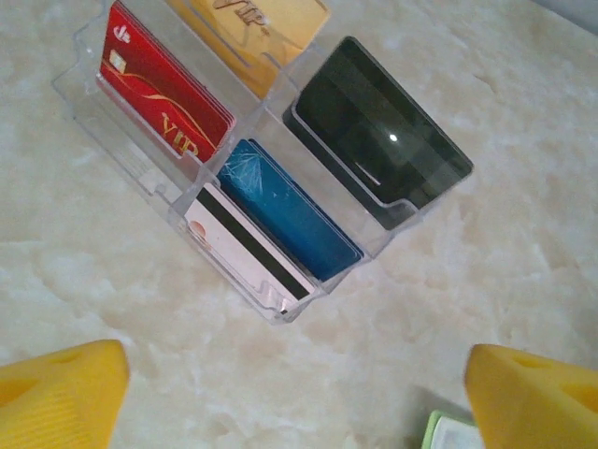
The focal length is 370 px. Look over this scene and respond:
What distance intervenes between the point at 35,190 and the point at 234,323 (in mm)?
149

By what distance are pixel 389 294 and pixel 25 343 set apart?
23.5 centimetres

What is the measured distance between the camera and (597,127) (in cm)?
35.6

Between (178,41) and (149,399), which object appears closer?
(149,399)

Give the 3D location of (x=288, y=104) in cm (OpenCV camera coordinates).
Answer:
(-0.2, -6.4, 19.1)

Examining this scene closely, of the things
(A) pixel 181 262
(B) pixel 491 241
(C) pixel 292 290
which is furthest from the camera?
(B) pixel 491 241

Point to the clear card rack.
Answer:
(141, 154)

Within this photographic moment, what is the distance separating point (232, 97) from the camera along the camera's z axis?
0.266m

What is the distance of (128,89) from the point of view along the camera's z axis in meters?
0.207

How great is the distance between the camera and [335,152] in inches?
7.44

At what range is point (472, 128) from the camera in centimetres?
31.8

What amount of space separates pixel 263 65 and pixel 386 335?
19.7 centimetres

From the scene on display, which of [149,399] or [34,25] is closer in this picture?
[149,399]

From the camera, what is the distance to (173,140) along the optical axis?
21.4cm

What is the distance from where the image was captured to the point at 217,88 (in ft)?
0.869

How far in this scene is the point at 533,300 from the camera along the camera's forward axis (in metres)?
0.303

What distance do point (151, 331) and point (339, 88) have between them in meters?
0.179

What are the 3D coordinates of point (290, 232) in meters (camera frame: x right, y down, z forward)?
(-0.002, 0.003, 0.204)
